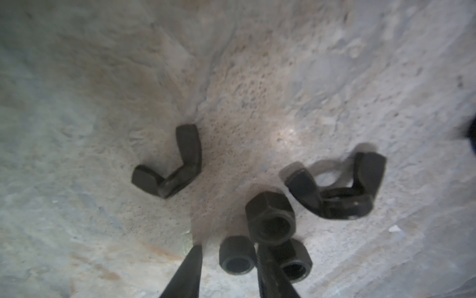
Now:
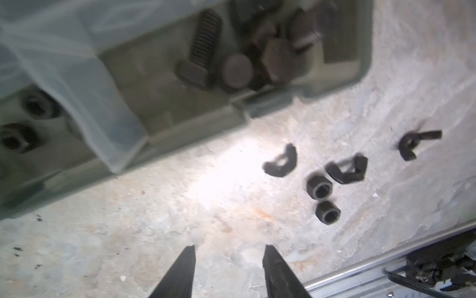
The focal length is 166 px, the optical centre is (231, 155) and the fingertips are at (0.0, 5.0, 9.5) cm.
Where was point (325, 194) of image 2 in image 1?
[282, 233]
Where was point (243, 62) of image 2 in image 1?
out of view
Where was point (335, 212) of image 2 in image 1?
[299, 265]
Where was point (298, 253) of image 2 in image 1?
out of view
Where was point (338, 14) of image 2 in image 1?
out of view
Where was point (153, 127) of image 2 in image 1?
out of view
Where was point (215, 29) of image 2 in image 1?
out of view
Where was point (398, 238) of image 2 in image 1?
[427, 292]
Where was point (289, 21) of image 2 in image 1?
out of view
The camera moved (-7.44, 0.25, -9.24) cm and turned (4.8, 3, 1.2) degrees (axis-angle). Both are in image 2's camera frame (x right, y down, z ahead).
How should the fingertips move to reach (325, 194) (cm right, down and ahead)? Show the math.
Match in image 1: (282, 233)
Lens distortion: small
With the camera's turn undone = (282, 233) rotated by (-4.8, -3, -1.2) degrees = (276, 248)
Disparity in y = 248 - 194 = 54 px
Pixels from centre = 248 - 155 = 93 px
Depth = (focal length × move down - pixels from centre × move ahead) / disparity = (166 × 0.25 - 93 × (-9.24)) / 54 = (41.5 - (-859.32)) / 54 = 900.82 / 54 = 16.7 cm
Right of the camera ≈ 9.5 cm
Down from the camera ≈ 3.6 cm
Offset = (right, down, depth) - fingertips = (9.5, 3.6, 16.7) - (0.0, 5.0, 9.5) = (9.5, -1.4, 7.2) cm
If I closed now, would that point be between the fingertips? no
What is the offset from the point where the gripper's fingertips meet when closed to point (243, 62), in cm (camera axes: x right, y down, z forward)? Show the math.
Match in image 1: out of view, so can't triangulate
Depth by eye ≈ 11.0 cm
Right of the camera ≈ 0.8 cm
Down from the camera ≈ -5.8 cm
Offset = (right, down, depth) - fingertips = (0.8, -5.8, 11.0) - (0.0, 5.0, 9.5) = (0.8, -10.8, 1.5) cm
If I closed now, would that point be between the fingertips? no
